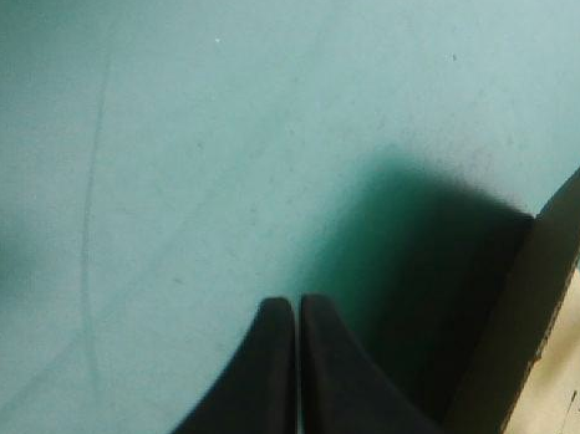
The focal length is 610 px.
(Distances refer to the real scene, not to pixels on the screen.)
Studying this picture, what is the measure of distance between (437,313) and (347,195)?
0.087 m

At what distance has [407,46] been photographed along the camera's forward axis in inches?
11.86

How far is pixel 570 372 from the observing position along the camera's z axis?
38.9cm

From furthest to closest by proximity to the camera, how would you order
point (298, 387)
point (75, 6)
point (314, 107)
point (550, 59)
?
point (550, 59) > point (314, 107) > point (75, 6) > point (298, 387)

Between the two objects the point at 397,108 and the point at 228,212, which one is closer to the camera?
the point at 228,212

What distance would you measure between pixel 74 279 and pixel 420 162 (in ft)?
0.587

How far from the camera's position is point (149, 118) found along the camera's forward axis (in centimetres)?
21.8

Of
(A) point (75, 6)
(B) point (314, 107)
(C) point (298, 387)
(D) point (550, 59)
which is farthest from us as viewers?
(D) point (550, 59)

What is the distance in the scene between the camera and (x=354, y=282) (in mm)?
283

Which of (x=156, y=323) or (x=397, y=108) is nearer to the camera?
(x=156, y=323)

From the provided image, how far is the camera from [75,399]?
206 millimetres

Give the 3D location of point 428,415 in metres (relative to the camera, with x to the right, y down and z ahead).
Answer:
(0.069, 0.099, 0.315)

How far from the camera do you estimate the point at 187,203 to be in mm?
228

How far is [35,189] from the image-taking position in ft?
0.639

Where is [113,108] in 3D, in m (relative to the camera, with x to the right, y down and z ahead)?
(-0.060, -0.037, 0.209)

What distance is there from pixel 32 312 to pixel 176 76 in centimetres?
9.4

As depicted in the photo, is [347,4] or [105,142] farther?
[347,4]

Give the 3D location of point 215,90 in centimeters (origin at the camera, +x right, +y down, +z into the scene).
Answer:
(-2.8, -4.9, 23.4)

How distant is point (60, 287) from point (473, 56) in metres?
0.247

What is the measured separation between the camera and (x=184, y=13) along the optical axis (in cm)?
22.5

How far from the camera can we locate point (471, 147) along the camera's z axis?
0.336 m

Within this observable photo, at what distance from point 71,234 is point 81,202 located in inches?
0.43

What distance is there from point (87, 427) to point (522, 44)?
0.310m
